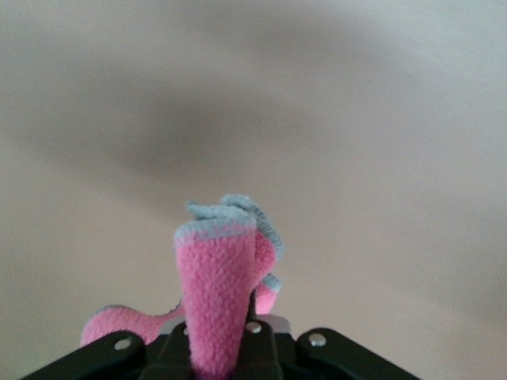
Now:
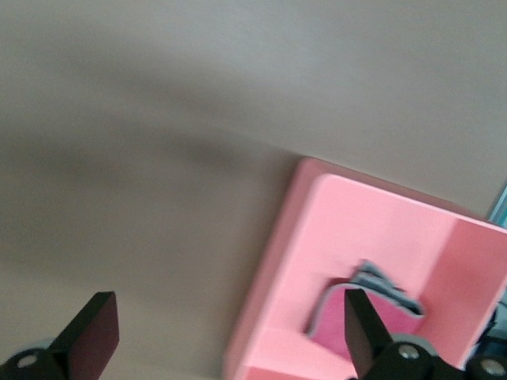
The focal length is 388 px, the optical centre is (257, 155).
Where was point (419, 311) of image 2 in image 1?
out of view
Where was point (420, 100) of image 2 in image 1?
out of view
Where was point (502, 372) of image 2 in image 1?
on the gripper
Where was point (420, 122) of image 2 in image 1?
out of view
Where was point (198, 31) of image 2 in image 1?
out of view
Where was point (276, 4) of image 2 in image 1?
out of view
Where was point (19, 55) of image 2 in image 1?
[348, 121]
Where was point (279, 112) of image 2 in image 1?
out of view
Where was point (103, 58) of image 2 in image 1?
[444, 130]
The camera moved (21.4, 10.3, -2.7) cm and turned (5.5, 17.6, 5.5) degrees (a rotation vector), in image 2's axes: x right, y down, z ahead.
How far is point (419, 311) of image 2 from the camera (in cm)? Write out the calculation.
Same point in image 1: out of view, so can't triangulate
Estimated depth ≈ 49.7 cm
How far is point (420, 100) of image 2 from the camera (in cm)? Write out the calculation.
Same point in image 1: out of view, so can't triangulate
Estimated depth ≈ 44.7 cm
